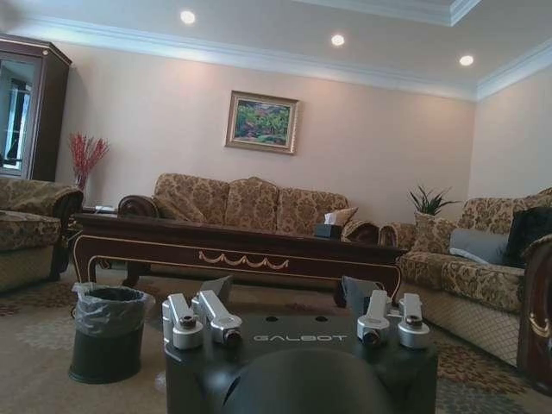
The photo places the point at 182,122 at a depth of 3.8 m.
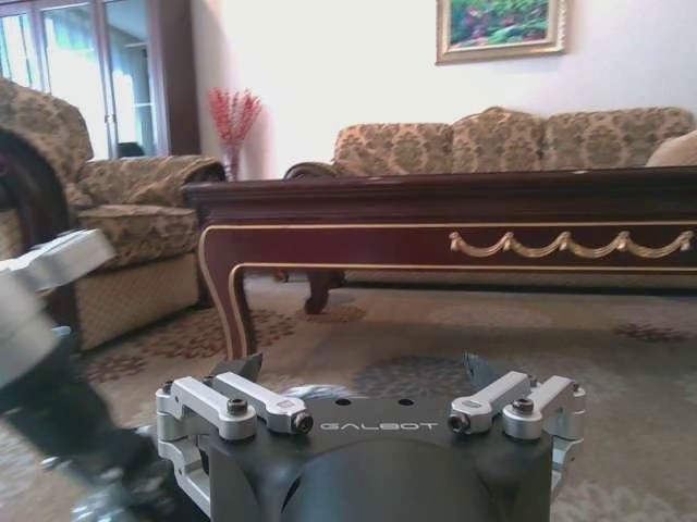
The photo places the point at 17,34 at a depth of 3.1 m.
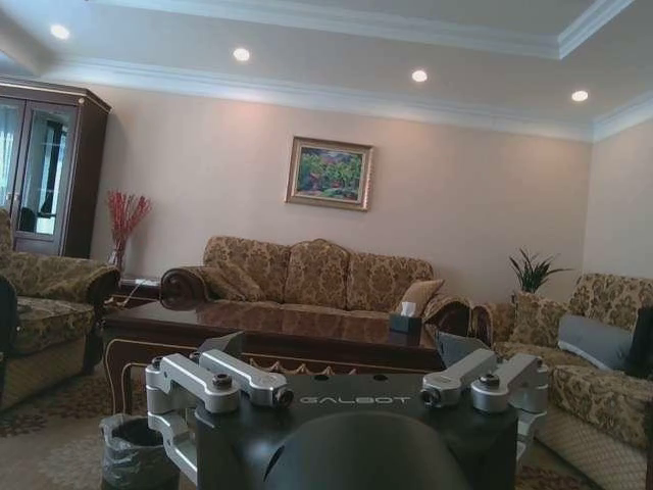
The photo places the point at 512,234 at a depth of 3.9 m.
